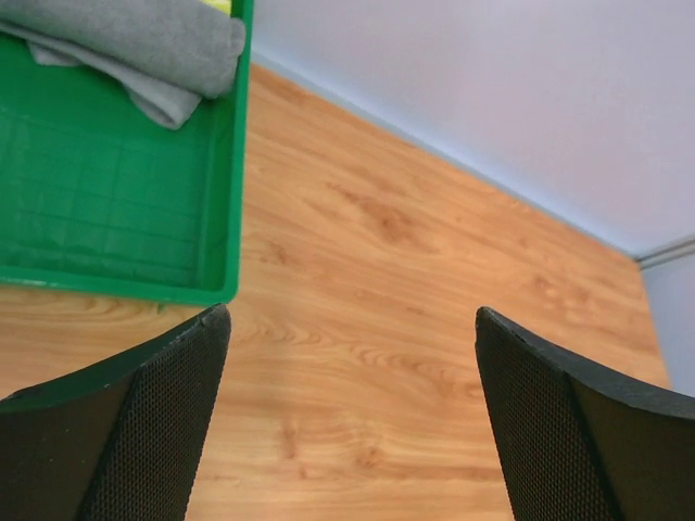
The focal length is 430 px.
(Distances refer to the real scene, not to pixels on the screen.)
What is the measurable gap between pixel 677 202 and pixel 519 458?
859 mm

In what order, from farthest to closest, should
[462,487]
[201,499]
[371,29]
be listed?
[371,29]
[462,487]
[201,499]

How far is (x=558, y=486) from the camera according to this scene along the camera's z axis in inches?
3.62

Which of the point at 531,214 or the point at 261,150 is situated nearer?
the point at 261,150

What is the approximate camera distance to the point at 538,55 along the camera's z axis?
1.680ft

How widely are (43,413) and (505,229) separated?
684 mm

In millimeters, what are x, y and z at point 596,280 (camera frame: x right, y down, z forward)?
(452, 32, 785)

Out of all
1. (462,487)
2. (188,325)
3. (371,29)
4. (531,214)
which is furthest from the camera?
(531,214)

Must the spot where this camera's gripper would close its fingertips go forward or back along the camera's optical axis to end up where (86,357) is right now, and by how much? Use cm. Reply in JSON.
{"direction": "forward", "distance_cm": 16.7}

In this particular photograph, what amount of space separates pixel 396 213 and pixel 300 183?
0.139 metres

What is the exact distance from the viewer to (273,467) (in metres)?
0.360

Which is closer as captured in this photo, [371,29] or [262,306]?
[262,306]

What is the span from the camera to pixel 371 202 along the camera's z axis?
21.18 inches

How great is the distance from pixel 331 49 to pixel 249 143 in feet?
0.547

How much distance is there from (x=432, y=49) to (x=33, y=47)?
0.407 metres

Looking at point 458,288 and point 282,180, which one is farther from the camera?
point 458,288

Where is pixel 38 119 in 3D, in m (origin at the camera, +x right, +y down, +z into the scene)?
(-0.266, -0.121, 0.352)

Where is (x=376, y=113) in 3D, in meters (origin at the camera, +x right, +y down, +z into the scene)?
(0.030, -0.212, 0.597)

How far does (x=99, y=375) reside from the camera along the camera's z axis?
0.289ft

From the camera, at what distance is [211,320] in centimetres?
13.6

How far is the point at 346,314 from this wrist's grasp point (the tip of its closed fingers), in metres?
0.310

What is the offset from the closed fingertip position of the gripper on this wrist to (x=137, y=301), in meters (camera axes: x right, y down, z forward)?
(-0.179, 0.011, 0.200)

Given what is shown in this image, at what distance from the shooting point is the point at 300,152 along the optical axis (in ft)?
1.649

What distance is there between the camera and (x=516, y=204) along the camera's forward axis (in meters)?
0.725

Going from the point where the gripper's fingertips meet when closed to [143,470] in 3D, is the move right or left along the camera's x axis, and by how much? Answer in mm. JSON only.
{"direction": "left", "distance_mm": 46}

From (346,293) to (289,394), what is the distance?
127 millimetres

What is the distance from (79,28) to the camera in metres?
0.338
